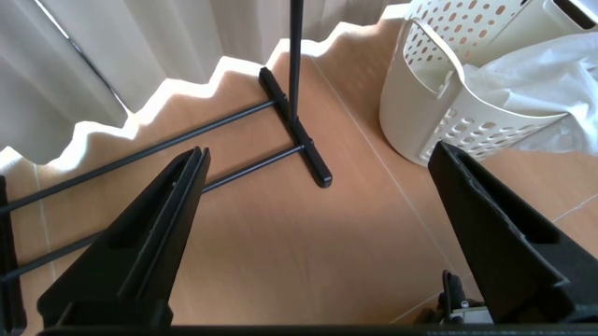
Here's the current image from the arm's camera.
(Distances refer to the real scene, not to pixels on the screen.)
| dist pixel (102, 213) to pixel (215, 91) | 45.7 centimetres. |
| far object pixel (568, 131) vs pixel (102, 213) | Pixel (102, 213). |
| point-to-point distance pixel (572, 24)–pixel (390, 256) | 65.5 centimetres. |
| point-to-point distance pixel (568, 131)–pixel (349, 208) | 46.8 centimetres. |
| pixel (153, 86) camera range | 85.9 centimetres. |
| pixel (215, 91) camera distance | 94.0 centimetres. |
